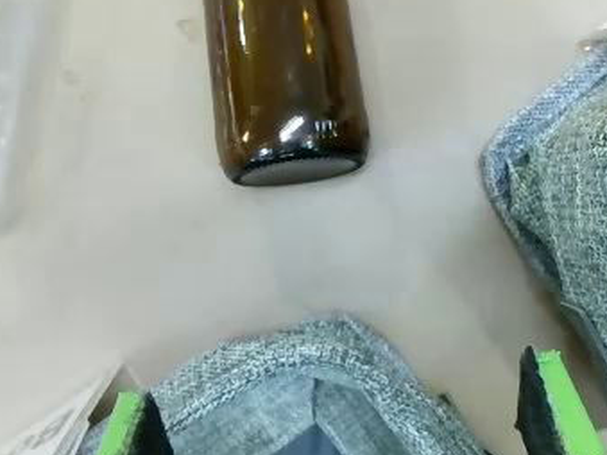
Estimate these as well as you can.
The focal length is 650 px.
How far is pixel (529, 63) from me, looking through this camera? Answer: 247 mm
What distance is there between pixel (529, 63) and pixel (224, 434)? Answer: 192 mm
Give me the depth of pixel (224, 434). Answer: 246 mm
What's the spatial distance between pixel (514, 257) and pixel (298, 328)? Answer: 89 mm
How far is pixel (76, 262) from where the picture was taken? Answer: 272 mm
